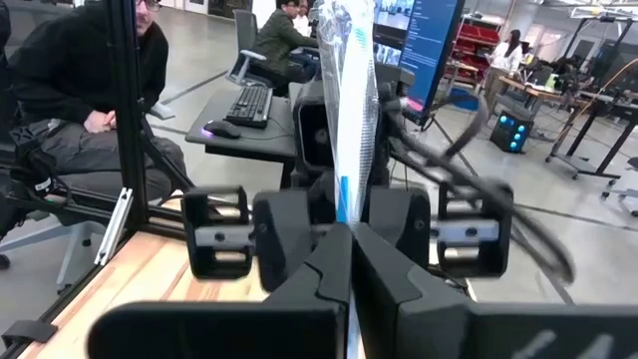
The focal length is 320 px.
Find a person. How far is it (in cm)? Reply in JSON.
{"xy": [90, 90], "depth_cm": 125.5}
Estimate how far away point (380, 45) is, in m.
1.032
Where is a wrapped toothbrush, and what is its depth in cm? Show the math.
Pixel: (348, 90)
Endpoints: (327, 113), (377, 110)
Apparent size = √((377 - 327)² + (113 - 110)²) = 50 px
Actual size ≈ 1.8 cm
Distance = focal length · actual size / apparent size = 320 · 1.8 / 50 = 11.5 cm
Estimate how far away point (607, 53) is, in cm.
407.6
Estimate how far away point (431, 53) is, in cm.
83.8
